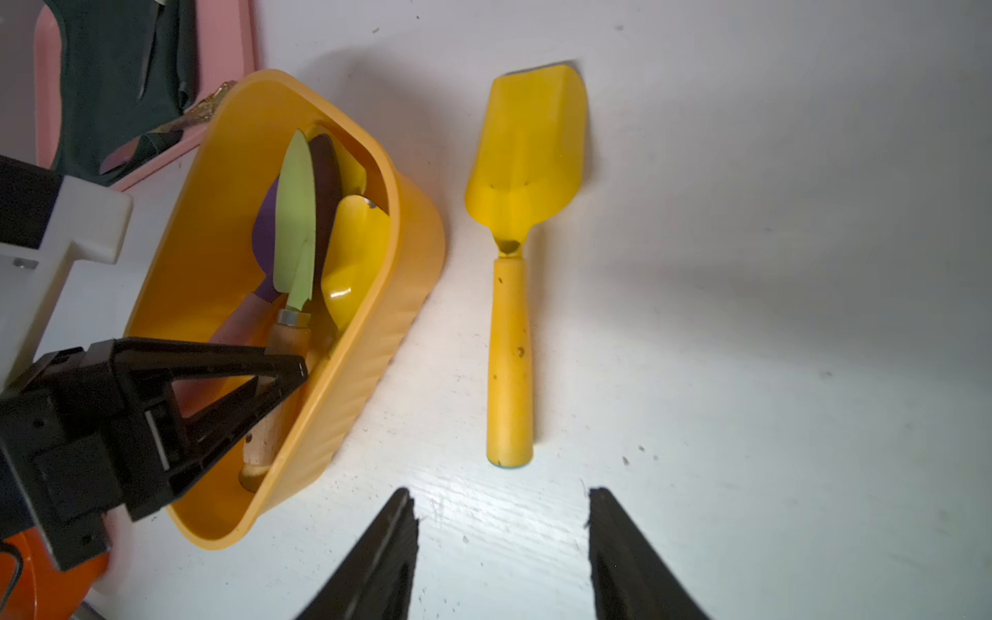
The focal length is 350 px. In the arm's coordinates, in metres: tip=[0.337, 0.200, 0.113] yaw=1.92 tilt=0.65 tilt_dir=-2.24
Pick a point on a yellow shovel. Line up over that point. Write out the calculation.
Yellow shovel: pixel (525, 182)
Going straight down, the gripper lands at: (566, 422)
Offset right in the picture ≈ -0.013 m
Offset up in the picture ≈ 0.113 m
Picture right, in the arm's axes = (cos(yaw), sin(yaw)) = (cos(1.92), sin(1.92)) = (-0.342, 0.940)
Picture up, in the arm's axes = (-sin(yaw), cos(yaw)) = (-0.940, -0.342)
Move = offset right × picture right + offset up × picture up = -0.013 × (-0.342, 0.940) + 0.113 × (-0.940, -0.342) = (-0.102, -0.051) m
Target = tip + move = (0.337, 0.200) + (-0.102, -0.051) = (0.235, 0.149) m
Distance to move = √((-0.102)² + (-0.051)²) = 0.114 m
Lined up before moving (within 0.02 m)? 0.114 ≥ 0.02, so no
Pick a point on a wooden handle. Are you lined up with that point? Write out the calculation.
Wooden handle: pixel (511, 373)
Going straight down, the gripper lands at: (566, 422)
Offset right in the picture ≈ -0.021 m
Offset up in the picture ≈ 0.026 m
Picture right, in the arm's axes = (cos(yaw), sin(yaw)) = (cos(1.92), sin(1.92)) = (-0.342, 0.940)
Picture up, in the arm's axes = (-sin(yaw), cos(yaw)) = (-0.940, -0.342)
Move = offset right × picture right + offset up × picture up = -0.021 × (-0.342, 0.940) + 0.026 × (-0.940, -0.342) = (-0.017, -0.029) m
Target = tip + move = (0.337, 0.200) + (-0.017, -0.029) = (0.320, 0.171) m
Distance to move = √((-0.017)² + (-0.029)²) = 0.034 m
Lined up (within 0.02 m)? 0.034 ≥ 0.02, so no
